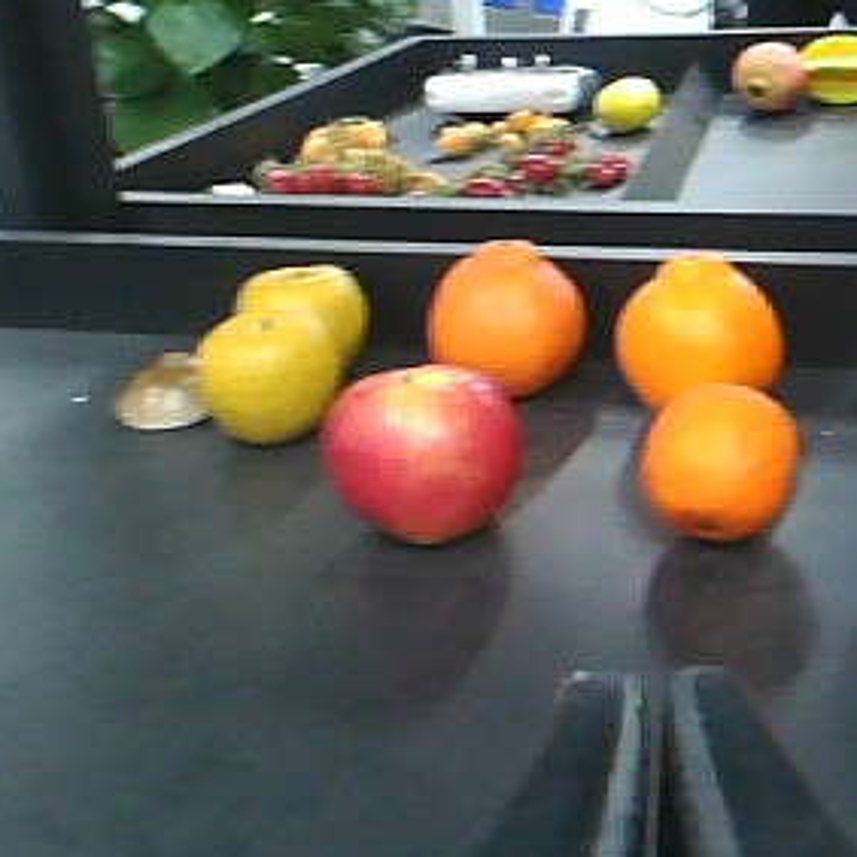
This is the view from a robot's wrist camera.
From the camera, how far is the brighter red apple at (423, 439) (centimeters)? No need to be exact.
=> The depth is 73cm.
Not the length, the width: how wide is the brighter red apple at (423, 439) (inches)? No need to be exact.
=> Maybe 4in.
